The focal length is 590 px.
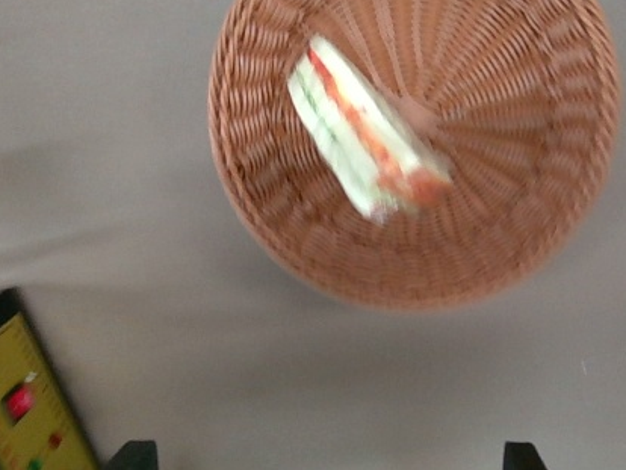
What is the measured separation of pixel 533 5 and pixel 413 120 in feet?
0.39

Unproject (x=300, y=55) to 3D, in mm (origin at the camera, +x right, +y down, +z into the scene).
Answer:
(-8, -136, 456)

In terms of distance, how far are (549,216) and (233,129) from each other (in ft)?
0.82

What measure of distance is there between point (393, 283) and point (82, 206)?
274 millimetres

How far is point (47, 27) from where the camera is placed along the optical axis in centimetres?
48.0

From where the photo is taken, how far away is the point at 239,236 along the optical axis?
1.704ft

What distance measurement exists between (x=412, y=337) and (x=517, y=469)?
16.32 inches

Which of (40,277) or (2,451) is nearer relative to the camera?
(2,451)

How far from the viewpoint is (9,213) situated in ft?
1.75

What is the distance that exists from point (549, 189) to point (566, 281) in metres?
0.10

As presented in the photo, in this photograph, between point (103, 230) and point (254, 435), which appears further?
point (254, 435)

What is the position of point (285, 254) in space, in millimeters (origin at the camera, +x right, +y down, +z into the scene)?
(-21, 16, 463)

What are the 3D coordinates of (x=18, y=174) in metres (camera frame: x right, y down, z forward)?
(-0.244, -0.050, 0.522)

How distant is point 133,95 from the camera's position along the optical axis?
490 millimetres

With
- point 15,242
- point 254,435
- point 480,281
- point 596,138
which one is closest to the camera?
point 596,138

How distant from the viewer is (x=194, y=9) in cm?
46.4

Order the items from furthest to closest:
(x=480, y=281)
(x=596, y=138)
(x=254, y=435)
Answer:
(x=254, y=435) → (x=480, y=281) → (x=596, y=138)

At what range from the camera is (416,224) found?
1.593 ft

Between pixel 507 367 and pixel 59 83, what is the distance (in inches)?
17.93

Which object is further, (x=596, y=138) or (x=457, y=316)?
(x=457, y=316)

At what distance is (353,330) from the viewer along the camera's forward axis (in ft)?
1.76

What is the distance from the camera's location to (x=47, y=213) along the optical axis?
0.53 meters

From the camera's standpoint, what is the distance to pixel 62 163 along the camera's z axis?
515mm
